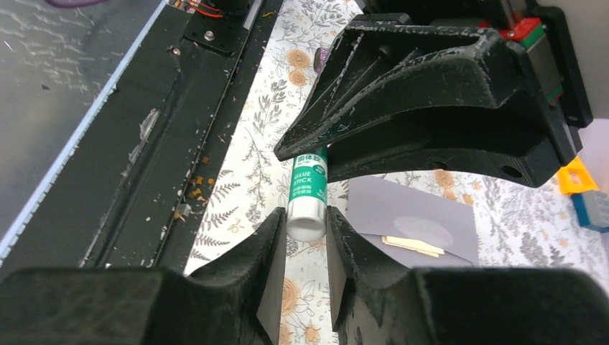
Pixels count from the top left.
Gripper fingertips — closer to the glue stick at pixel column 305, row 226 or the envelope at pixel column 396, row 211?

the glue stick

